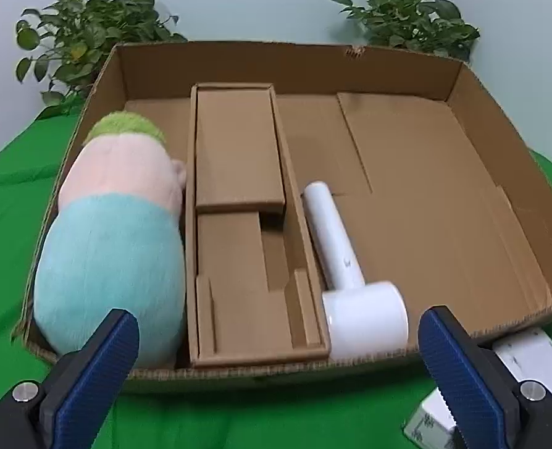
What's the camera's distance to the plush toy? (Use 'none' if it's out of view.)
18.7 centimeters

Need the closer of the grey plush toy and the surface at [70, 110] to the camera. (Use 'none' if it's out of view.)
none

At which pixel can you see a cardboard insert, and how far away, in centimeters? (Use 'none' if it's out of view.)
[245, 233], 29.1 centimeters

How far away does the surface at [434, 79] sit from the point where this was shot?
46.3 centimeters

